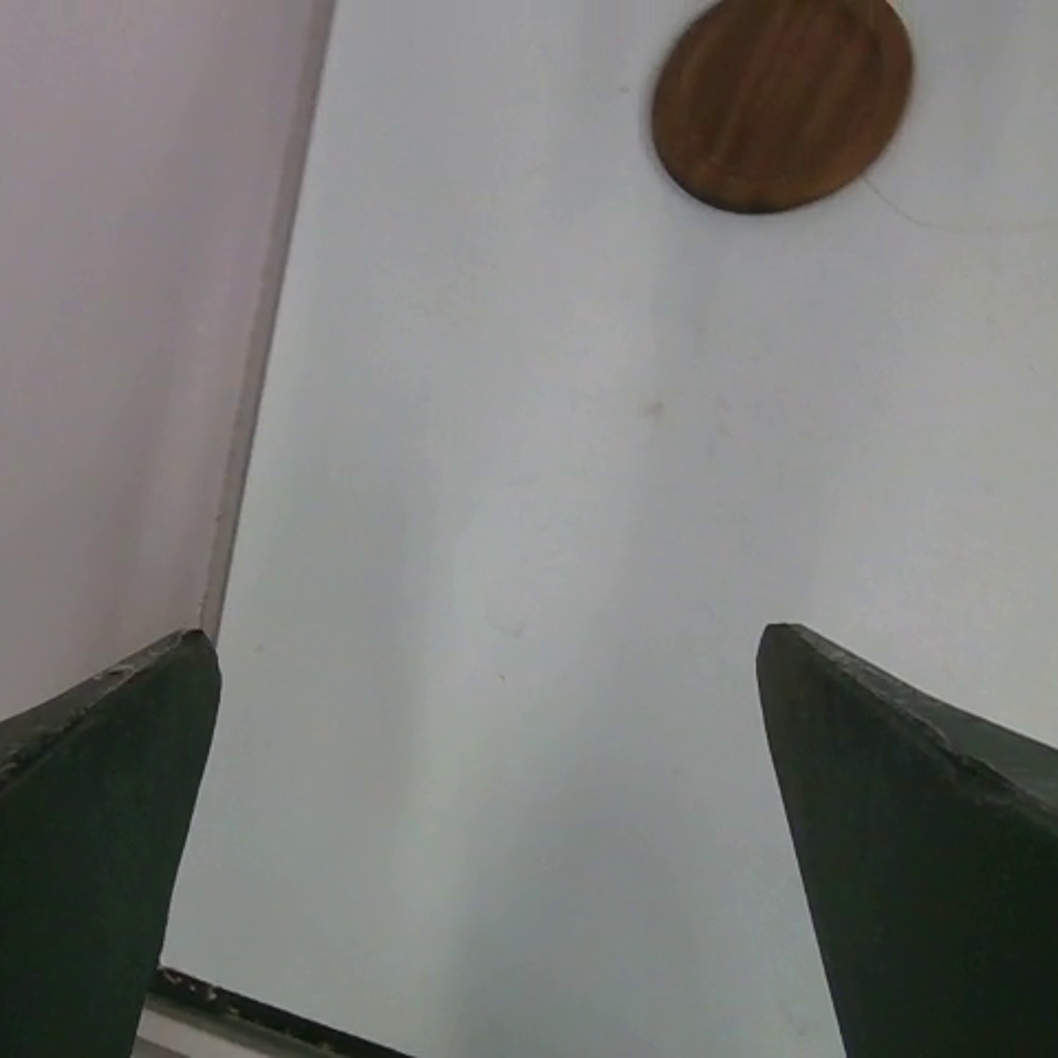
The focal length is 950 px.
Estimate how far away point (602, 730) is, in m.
0.32
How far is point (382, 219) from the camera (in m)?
0.39
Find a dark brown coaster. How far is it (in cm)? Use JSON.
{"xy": [787, 71], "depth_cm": 33.0}
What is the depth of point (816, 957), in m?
0.29
